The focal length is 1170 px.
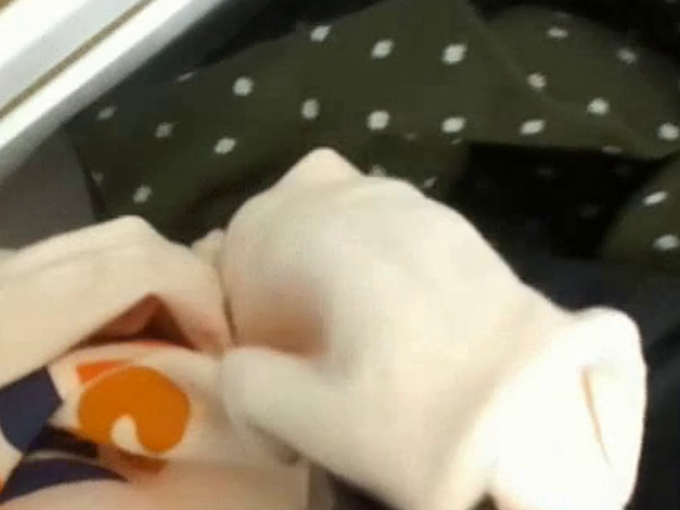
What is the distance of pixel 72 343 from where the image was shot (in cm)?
17.7

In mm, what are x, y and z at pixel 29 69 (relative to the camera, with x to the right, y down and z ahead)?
(-47, -28, 176)

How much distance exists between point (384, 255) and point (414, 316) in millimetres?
11

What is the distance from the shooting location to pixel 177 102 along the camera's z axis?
0.255m

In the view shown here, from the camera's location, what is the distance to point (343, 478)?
0.149 metres

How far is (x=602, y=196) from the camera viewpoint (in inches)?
10.63

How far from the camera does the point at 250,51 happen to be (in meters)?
0.253

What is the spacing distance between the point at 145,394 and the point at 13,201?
14.2cm

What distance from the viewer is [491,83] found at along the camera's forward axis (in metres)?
0.242

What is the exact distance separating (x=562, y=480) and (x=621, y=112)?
0.124 m

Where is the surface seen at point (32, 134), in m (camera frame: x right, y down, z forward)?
(-0.065, -0.026, 0.243)

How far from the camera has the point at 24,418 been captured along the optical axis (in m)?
0.176

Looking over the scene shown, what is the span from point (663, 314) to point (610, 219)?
0.027 metres

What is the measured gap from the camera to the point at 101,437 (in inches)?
6.90

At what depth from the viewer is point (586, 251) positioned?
0.902 feet

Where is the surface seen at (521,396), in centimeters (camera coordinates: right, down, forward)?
(2.2, 1.8, 15.0)

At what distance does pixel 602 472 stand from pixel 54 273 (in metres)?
0.085

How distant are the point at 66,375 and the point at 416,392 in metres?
0.058
